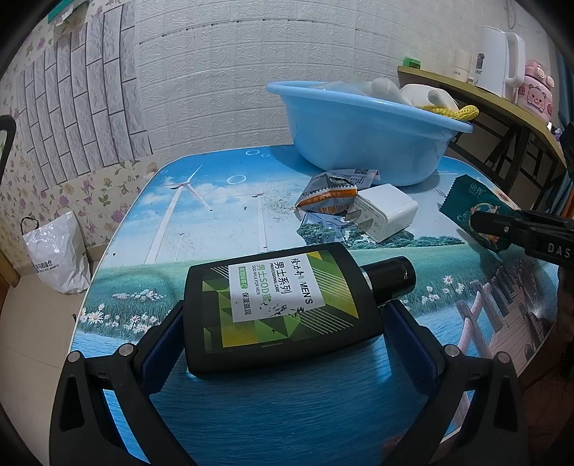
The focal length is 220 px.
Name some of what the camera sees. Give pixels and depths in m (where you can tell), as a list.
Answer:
- white charger (387, 212): 0.143 m
- white bag (57, 255)
- crumpled snack wrapper (327, 194): 0.165 m
- packet (470, 201): 0.150 m
- kettle (502, 65)

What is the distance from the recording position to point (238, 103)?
1.898 ft

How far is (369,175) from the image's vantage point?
176 millimetres

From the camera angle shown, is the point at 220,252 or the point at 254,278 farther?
the point at 220,252

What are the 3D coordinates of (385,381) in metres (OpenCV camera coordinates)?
(0.048, 0.071, 0.085)

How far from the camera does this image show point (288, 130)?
0.683 metres

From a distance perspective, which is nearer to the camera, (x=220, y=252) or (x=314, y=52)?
(x=220, y=252)

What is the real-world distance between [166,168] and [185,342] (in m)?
0.268

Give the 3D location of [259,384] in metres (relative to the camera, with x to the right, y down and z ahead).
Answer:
(-0.014, 0.069, 0.088)

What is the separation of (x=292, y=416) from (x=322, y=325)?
47 millimetres

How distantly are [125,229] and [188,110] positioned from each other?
56.5cm

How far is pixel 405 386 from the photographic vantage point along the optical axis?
0.082 metres

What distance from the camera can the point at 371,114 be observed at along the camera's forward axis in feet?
0.468

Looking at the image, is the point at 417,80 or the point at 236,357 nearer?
the point at 236,357

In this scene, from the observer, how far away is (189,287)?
9.9 centimetres

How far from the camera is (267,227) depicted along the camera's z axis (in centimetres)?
17.1

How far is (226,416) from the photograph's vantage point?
75 millimetres

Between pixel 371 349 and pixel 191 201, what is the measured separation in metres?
0.197
